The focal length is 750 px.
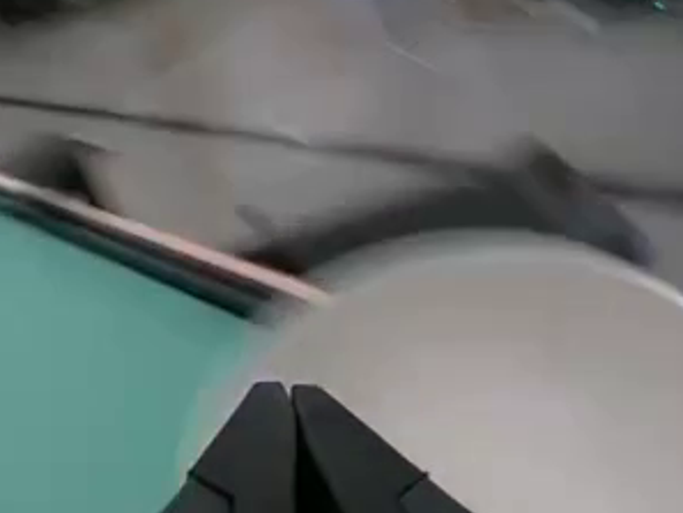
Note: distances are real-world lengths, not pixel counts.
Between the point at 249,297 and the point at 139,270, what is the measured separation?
11.3cm

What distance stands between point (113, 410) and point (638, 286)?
0.951 feet

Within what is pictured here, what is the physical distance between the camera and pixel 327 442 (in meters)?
0.083

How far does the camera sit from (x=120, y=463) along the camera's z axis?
14.94 inches

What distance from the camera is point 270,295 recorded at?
1.496 ft

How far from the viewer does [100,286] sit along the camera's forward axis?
0.521 metres

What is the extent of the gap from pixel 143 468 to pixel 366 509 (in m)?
0.337

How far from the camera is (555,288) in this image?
0.257 metres

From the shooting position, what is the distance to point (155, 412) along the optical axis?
407 millimetres

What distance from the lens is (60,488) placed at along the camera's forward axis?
370mm

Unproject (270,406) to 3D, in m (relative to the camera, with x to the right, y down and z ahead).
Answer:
(-0.009, 0.019, 0.094)

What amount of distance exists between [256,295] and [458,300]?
21.6cm

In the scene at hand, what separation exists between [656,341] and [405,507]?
19.2 cm

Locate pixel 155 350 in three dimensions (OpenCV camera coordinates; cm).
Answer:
(-11.7, 5.9, 45.2)

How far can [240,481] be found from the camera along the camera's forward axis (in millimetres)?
71

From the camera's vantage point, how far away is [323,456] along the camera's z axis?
0.079 metres

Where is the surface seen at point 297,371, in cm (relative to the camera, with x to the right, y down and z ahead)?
(-1.6, 4.1, 26.2)
